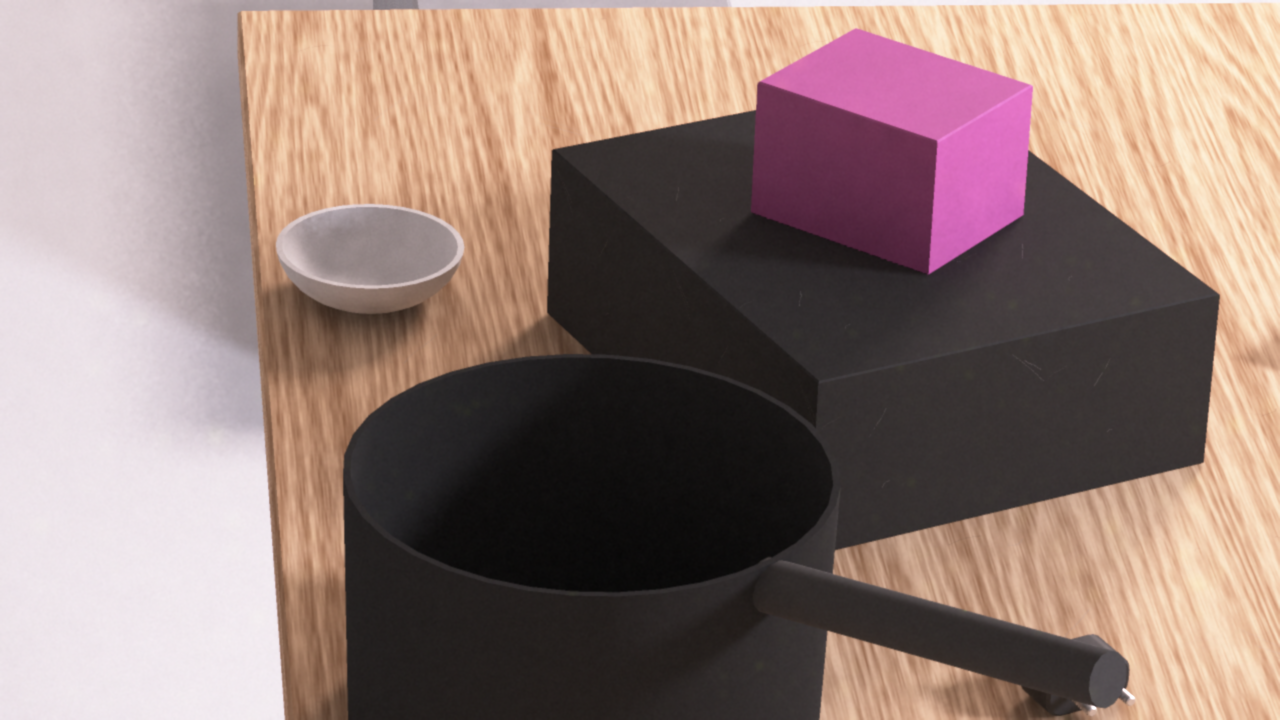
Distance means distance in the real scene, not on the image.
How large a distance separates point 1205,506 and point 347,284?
0.415 m

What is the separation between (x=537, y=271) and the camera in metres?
2.487

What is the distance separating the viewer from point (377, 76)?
2.678 metres

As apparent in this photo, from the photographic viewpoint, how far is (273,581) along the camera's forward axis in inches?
152.28

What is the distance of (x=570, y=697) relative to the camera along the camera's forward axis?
6.602 feet

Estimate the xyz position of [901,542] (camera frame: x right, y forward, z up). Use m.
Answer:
(0.115, 2.267, -0.080)

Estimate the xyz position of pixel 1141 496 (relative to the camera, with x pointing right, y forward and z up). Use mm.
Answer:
(224, 2311, -61)

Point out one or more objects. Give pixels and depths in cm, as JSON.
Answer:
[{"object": "pot", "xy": [624, 520], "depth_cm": 219.6}]

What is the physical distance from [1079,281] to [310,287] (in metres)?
0.368

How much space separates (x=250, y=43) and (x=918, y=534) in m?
0.595

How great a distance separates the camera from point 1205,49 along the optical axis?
2744 millimetres

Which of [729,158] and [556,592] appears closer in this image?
[556,592]

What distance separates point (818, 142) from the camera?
7.593 ft

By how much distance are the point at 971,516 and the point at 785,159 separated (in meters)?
0.184

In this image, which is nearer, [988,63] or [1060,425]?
[1060,425]

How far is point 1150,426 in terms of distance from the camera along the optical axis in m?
2.314

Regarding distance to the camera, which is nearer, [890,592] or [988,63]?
[890,592]

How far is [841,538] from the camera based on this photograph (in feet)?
7.402
